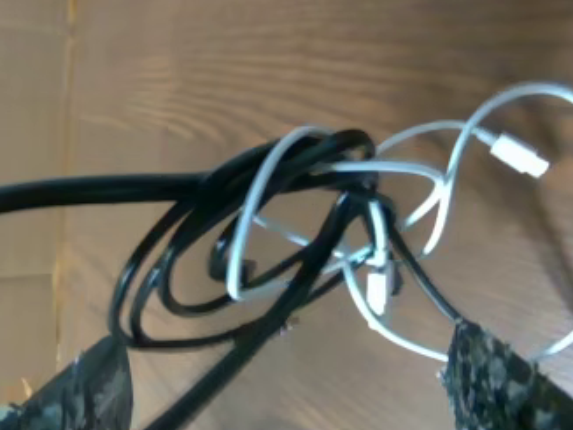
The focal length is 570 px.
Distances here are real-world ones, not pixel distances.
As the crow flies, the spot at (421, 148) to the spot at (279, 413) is 22.6cm.
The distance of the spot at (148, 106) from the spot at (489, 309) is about 45.2cm.
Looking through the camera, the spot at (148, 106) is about 61.4cm away.
